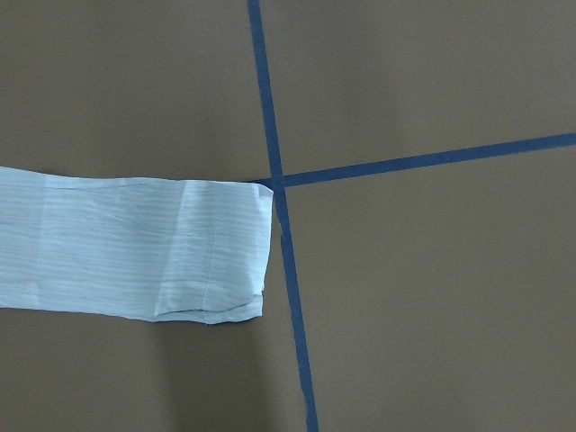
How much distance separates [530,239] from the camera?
34.9 cm

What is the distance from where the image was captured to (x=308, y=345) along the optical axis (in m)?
0.36

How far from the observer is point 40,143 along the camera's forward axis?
0.36m

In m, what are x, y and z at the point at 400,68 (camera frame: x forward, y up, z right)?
(0.347, 0.122, 0.093)

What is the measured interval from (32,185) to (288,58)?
24.6 cm

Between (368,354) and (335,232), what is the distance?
10.9cm

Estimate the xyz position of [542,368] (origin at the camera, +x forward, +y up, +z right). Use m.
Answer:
(0.353, -0.131, 0.216)

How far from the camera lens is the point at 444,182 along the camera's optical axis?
1.147 ft

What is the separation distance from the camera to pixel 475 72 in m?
0.34

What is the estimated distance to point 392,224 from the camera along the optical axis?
1.156ft

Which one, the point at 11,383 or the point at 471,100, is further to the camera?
the point at 11,383

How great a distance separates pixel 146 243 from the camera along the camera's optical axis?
0.36 m

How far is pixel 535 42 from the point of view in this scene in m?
0.34

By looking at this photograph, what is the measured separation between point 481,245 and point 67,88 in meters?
0.38

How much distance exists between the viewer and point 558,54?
34.3cm

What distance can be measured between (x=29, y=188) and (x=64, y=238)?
2.09 inches

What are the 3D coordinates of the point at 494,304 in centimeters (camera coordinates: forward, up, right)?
(35.3, -7.6, 17.4)

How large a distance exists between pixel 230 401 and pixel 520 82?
14.43 inches

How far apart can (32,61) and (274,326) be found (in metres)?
0.31
